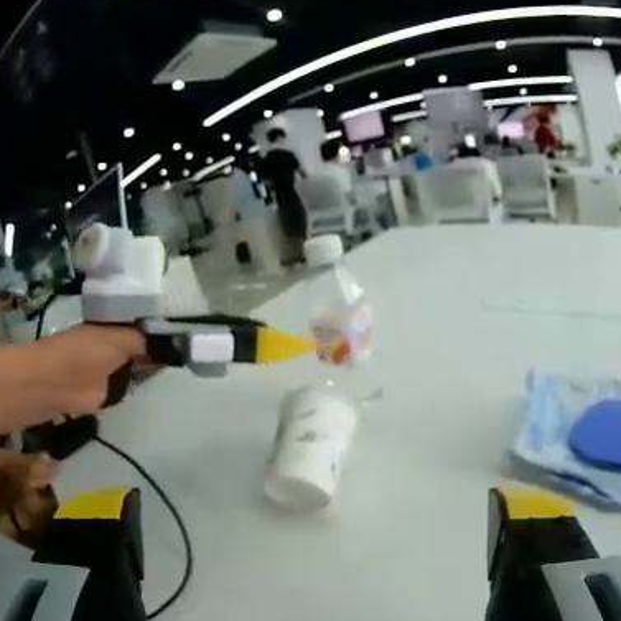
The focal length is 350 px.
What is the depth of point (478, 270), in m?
0.62
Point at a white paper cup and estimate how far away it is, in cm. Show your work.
Location: (320, 417)
Endpoints: (275, 441), (345, 456)
Apparent span = sqrt((345 - 275)**2 + (456 - 441)**2) = 72 px
Physical span ~ 5.4 cm
Distance = focal length * physical span / apparent span = 350 * 5.4 / 72 = 26.3 cm
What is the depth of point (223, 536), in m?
0.25
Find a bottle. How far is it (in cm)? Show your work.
Location: (341, 313)
Endpoints: (311, 322), (371, 315)
Apparent span = sqrt((371 - 311)**2 + (322 - 315)**2) = 60 px
Physical span ~ 5.5 cm
Distance = focal length * physical span / apparent span = 350 * 5.5 / 60 = 32.1 cm
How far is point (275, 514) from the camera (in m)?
0.26
